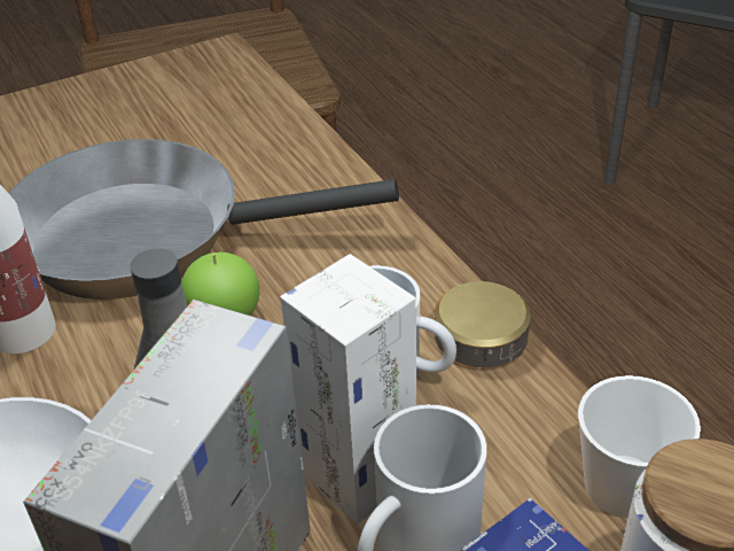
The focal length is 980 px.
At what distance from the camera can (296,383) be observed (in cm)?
70.7

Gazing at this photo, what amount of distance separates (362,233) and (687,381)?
1037mm

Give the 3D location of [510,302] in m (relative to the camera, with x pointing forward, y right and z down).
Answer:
(0.878, 0.129, 0.024)

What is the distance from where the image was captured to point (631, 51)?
208.4 centimetres

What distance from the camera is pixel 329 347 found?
0.639 m

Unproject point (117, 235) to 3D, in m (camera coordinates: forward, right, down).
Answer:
(1.022, -0.260, -0.041)

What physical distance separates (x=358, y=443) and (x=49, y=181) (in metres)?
0.543

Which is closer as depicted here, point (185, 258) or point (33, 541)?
point (33, 541)

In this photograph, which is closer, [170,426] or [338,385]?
[170,426]

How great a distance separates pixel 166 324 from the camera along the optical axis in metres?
0.642

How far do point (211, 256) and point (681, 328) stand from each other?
1296 mm

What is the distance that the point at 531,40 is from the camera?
286.5 cm

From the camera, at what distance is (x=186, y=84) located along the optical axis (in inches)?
49.89

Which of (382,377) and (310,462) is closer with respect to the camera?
(382,377)

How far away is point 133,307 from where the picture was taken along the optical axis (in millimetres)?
943

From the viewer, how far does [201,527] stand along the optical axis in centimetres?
56.1

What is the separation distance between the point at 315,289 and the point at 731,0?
5.398 ft
